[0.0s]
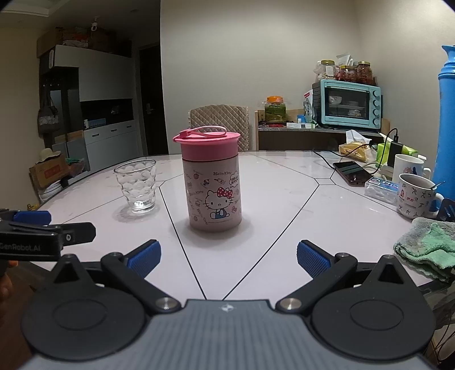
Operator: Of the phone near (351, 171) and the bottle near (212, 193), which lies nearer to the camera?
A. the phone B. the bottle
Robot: B
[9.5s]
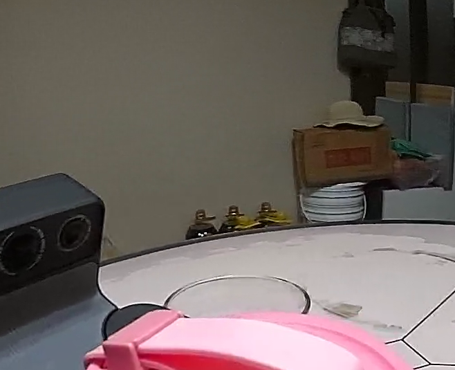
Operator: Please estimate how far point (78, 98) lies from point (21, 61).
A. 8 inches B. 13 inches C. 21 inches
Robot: B
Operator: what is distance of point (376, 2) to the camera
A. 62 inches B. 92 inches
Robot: B
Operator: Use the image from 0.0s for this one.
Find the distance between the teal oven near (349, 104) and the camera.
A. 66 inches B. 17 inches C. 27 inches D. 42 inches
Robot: D
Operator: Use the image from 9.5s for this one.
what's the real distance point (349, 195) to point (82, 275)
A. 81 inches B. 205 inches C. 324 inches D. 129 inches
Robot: A
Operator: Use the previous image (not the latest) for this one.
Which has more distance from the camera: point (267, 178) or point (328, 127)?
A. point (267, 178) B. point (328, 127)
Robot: B
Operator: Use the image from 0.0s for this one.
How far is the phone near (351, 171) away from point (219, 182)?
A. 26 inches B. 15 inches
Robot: B
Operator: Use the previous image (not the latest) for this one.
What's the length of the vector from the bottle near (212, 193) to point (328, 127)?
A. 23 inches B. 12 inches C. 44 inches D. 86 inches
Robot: C
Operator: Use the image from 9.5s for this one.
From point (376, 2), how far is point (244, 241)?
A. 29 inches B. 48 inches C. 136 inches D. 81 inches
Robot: D
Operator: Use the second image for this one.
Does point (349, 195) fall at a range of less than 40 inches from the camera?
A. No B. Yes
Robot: A
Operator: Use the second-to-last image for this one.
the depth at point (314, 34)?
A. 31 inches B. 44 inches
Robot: B
